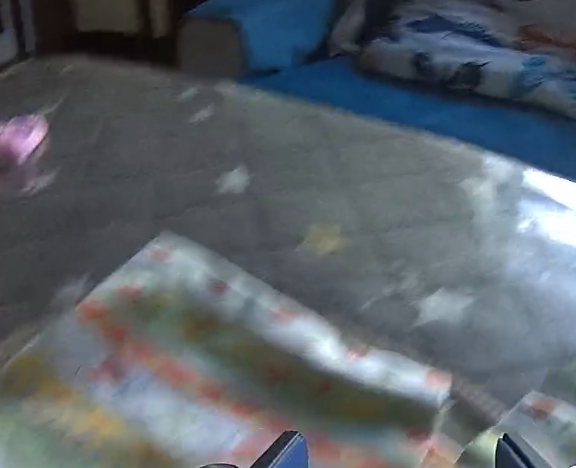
Taking point (353, 426) as the reference, point (400, 339) is farther away by 3.5 centimetres.
Depth comparison of point (14, 151) and point (355, 78): the farther is point (355, 78).
Point (397, 111) is at a depth of 122.8 centimetres.
Looking through the camera, point (142, 208) is about 32.3 centimetres away.
